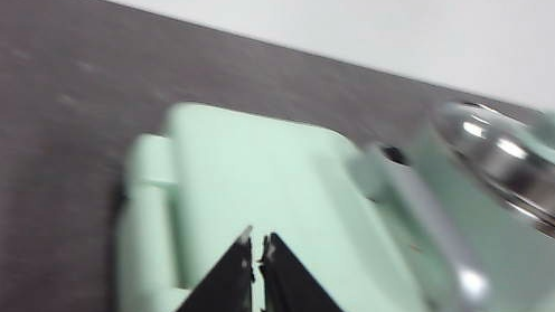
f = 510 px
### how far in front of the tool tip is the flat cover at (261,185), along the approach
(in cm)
19.3

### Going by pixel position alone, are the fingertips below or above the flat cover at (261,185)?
below

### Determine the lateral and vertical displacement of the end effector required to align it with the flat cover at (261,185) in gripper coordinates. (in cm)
0.1 right / 8.0 down

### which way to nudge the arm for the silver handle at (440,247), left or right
right

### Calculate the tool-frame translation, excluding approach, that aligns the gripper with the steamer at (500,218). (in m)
0.156 right / 0.099 down

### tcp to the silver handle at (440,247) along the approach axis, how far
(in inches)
5.7

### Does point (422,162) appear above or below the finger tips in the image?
above

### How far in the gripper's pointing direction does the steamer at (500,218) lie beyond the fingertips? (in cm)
18.4

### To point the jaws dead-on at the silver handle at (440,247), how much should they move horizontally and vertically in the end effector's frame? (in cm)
10.3 right / 9.4 down

